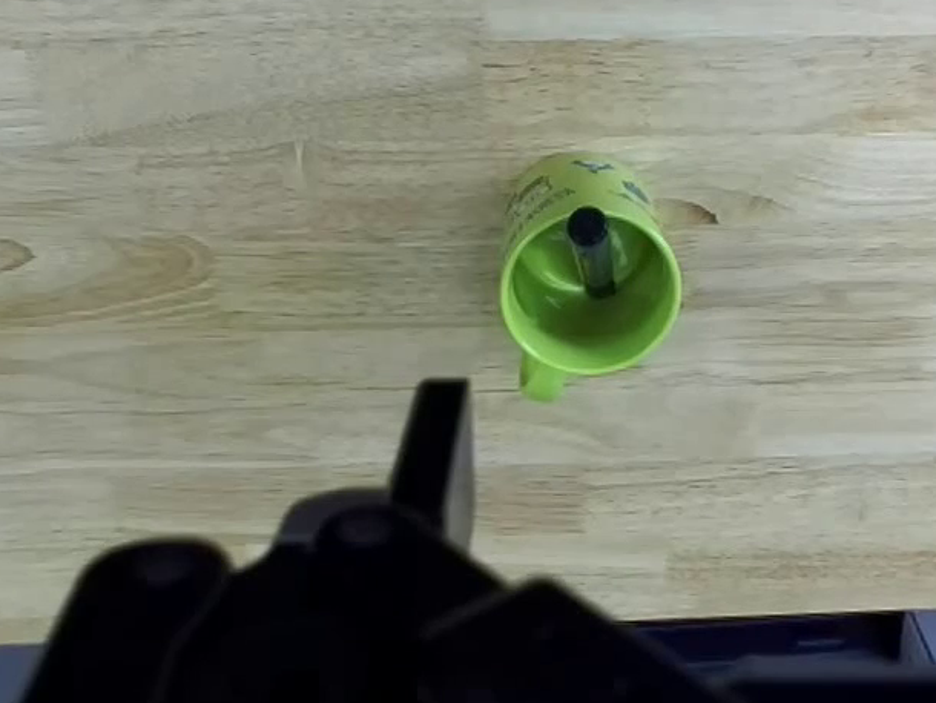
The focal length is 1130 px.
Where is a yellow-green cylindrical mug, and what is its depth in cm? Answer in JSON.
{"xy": [588, 335], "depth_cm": 56.3}
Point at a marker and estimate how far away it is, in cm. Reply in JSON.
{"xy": [588, 232], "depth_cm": 49.7}
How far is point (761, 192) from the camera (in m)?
0.614
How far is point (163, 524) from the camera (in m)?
0.681
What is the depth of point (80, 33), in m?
0.560
